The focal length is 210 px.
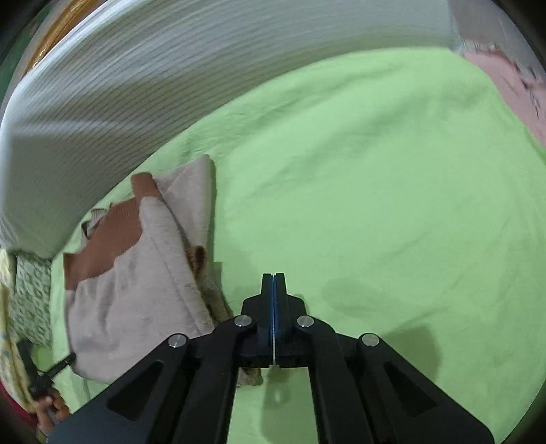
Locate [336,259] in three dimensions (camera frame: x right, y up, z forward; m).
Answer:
(0.057, -0.030, 0.171)

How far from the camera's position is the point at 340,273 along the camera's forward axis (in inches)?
6.52

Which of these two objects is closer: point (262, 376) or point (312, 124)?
point (262, 376)

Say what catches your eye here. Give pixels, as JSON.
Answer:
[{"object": "garment", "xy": [130, 290]}]

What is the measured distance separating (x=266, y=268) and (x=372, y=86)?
26.3 centimetres

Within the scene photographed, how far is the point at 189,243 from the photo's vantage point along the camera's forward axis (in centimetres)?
21.6

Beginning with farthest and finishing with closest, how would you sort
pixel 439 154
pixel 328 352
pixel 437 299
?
1. pixel 439 154
2. pixel 437 299
3. pixel 328 352

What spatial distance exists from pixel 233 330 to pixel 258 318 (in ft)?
0.045

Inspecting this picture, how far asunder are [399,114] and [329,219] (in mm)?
159

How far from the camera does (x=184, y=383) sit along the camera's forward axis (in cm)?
5.1

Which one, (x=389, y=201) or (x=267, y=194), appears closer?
(x=389, y=201)

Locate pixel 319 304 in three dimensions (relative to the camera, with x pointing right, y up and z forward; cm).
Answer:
(4.1, -6.6, 16.0)

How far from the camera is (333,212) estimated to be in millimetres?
186

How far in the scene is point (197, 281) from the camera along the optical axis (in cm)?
18.2

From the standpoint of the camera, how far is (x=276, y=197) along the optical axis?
0.696 ft

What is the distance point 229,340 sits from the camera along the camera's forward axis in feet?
0.219

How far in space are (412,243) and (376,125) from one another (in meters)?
0.134

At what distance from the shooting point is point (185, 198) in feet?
0.818
